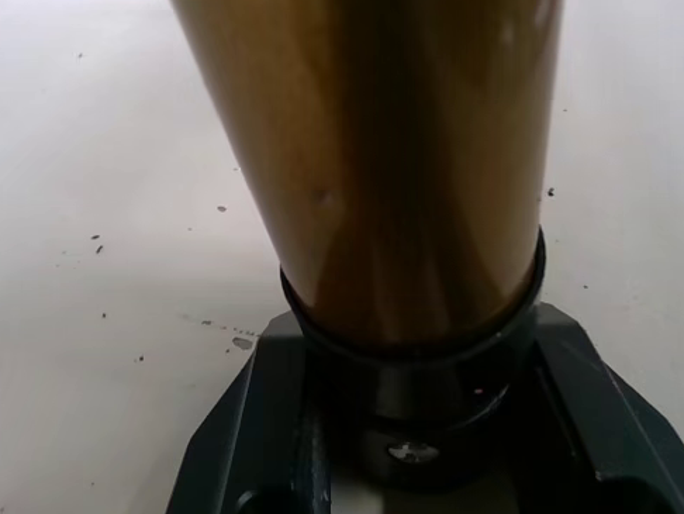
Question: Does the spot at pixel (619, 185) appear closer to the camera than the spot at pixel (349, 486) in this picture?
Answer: No.

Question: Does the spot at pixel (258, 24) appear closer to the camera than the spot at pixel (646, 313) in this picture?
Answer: Yes.

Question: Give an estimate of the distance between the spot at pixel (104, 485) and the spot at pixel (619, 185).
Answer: About 121 mm.

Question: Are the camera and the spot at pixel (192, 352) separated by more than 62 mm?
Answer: Yes.

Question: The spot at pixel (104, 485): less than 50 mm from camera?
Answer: No.

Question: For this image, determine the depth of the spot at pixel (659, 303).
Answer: About 106 mm.

